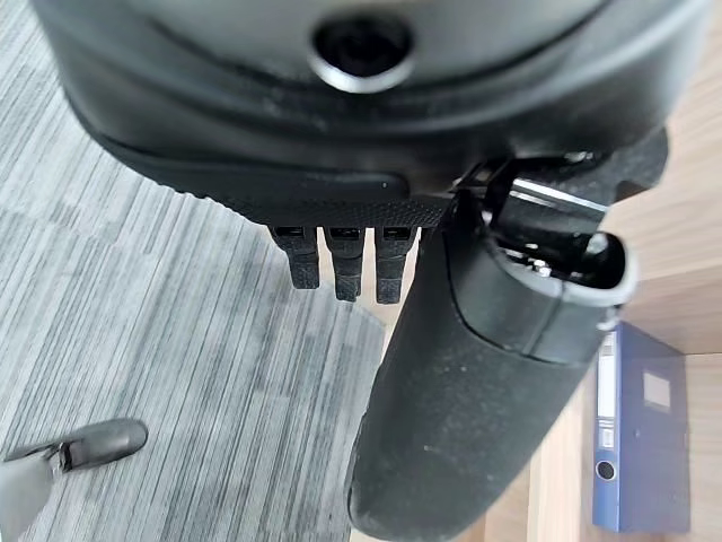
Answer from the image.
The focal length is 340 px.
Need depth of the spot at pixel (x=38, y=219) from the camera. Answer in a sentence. The z-distance from the camera to the spot at pixel (x=38, y=219) is 55.7 cm.
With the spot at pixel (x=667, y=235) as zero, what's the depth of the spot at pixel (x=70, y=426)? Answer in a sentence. With the spot at pixel (x=667, y=235) set to zero depth, the spot at pixel (x=70, y=426) sits at 19.3 cm.
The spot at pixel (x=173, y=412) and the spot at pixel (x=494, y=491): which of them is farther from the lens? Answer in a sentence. Measured from the camera, the farther of the spot at pixel (x=173, y=412) and the spot at pixel (x=494, y=491) is the spot at pixel (x=173, y=412).
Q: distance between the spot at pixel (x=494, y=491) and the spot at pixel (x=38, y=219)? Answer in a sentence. The direct distance between the spot at pixel (x=494, y=491) and the spot at pixel (x=38, y=219) works out to 77.1 cm.
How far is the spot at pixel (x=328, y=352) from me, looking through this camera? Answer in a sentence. Seen from the camera, the spot at pixel (x=328, y=352) lies at a depth of 76.5 cm.
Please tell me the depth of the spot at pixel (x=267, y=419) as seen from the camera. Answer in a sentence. The spot at pixel (x=267, y=419) appears at a camera distance of 67.8 cm.
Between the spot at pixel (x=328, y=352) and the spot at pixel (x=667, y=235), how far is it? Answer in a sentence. The spot at pixel (x=667, y=235) and the spot at pixel (x=328, y=352) are 61.5 cm apart.
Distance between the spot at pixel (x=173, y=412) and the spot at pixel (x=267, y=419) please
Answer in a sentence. Measured point to point, the spot at pixel (x=173, y=412) and the spot at pixel (x=267, y=419) are 16.6 cm apart.
